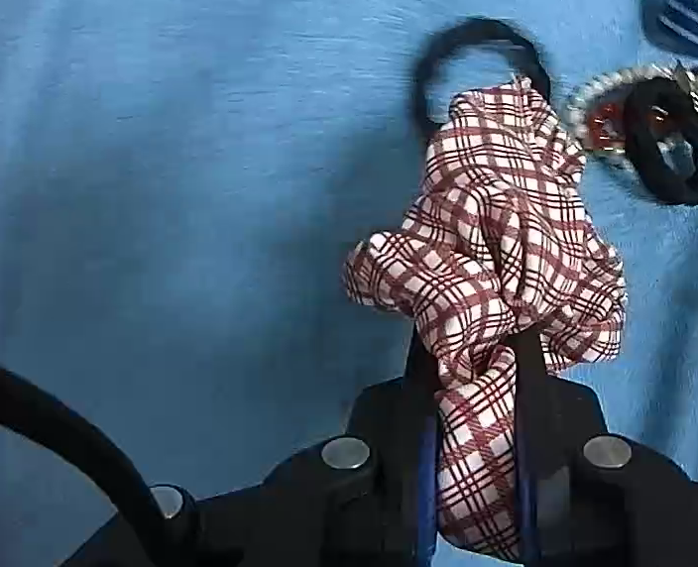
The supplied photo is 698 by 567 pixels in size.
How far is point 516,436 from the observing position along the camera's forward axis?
0.091 metres

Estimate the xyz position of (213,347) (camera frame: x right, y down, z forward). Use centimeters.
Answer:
(-4.0, 1.9, 17.7)

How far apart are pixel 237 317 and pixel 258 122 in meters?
0.065

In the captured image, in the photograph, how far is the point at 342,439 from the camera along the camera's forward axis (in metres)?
0.090

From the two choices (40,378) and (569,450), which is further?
(40,378)

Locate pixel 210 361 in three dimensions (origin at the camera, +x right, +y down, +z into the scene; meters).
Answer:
(-0.041, 0.023, 0.176)

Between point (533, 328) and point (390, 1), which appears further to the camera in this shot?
point (390, 1)

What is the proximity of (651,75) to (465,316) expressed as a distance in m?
0.174

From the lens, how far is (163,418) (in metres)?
0.170

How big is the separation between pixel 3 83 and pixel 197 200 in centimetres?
9.3

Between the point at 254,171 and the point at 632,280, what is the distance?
0.132 metres

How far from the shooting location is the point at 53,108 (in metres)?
0.191

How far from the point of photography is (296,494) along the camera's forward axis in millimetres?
79

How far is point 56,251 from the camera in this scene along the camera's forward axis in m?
0.179

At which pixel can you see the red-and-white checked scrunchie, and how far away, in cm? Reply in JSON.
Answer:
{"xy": [492, 246], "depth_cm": 11.7}

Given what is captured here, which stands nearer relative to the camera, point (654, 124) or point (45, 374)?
point (45, 374)

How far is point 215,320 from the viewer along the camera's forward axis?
179 mm

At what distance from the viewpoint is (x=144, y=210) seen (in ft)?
0.607
